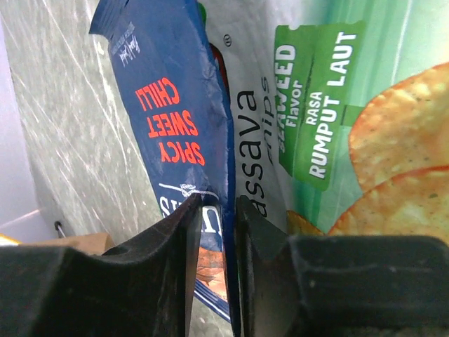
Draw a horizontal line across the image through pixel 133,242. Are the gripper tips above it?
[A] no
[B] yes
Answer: [B] yes
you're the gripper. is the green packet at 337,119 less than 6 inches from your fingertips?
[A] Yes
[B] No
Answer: [A] Yes
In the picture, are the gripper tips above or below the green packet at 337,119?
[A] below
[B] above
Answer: [A] below
